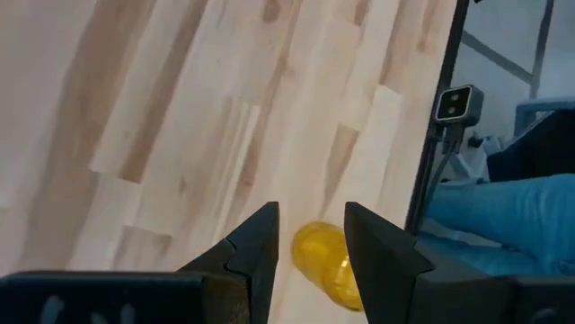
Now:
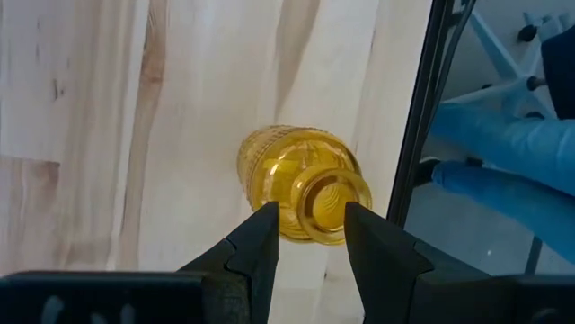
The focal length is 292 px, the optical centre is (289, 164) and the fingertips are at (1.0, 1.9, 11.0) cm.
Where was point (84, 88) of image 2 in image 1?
[200, 186]
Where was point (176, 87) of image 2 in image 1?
[261, 189]
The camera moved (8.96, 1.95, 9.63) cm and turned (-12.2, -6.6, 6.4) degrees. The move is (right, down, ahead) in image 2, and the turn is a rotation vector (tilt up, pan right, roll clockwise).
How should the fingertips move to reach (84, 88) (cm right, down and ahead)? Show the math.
Same point in image 1: (200, 186)
Lens distortion: small
Without the rotation = (200, 186) rotated by (12.2, 6.6, -6.4) degrees = (235, 132)
Parallax in x = 235 - 84 = 151 px
Pixels from centre = 235 - 289 = -54 px
Depth = (focal length * move right - pixels from centre * move ahead) / parallax = (292 * 8.96 - (-54) * 9.63) / 151 = (2616.32 - (-520.02)) / 151 = 3136.34 / 151 = 20.8 cm
Right of the camera ≈ -14.8 cm
Down from the camera ≈ -5.5 cm
From the fingertips = (right, down, depth) - fingertips = (-14.8, -5.5, 20.8) - (1.0, 1.9, 11.0) = (-15.8, -7.4, 9.8) cm
Between the fingers? no
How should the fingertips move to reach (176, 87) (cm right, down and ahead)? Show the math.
Same point in image 1: (261, 189)
Lens distortion: small
Without the rotation = (261, 189) rotated by (12.2, 6.6, -6.4) degrees = (294, 128)
Parallax in x = 294 - 176 = 118 px
Pixels from centre = 294 - 289 = 5 px
Depth = (focal length * move right - pixels from centre * move ahead) / parallax = (292 * 8.96 - 5 * 9.63) / 118 = (2616.32 - 48.15) / 118 = 2568.17 / 118 = 21.8 cm
Right of the camera = (x - centre x) * depth / focal length = (176 - 289) * 21.8 / 292 = -8.4 cm
Down from the camera = (y - centre y) * depth / focal length = (87 - 164) * 21.8 / 292 = -5.7 cm
From the fingertips = (right, down, depth) - fingertips = (-8.4, -5.7, 21.8) - (1.0, 1.9, 11.0) = (-9.4, -7.6, 10.8) cm
Between the fingers? no
